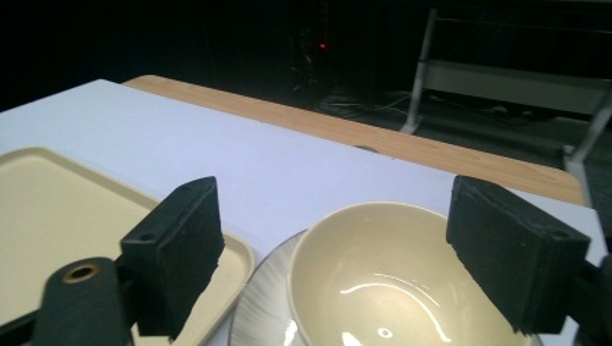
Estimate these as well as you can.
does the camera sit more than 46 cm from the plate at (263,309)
no

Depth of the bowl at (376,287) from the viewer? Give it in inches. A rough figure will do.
approximately 9 in

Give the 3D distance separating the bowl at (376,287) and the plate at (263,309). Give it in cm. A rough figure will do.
approximately 8 cm

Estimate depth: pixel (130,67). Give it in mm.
approximately 1207 mm

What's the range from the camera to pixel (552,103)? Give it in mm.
approximately 1347 mm

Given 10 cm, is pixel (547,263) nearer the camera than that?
yes

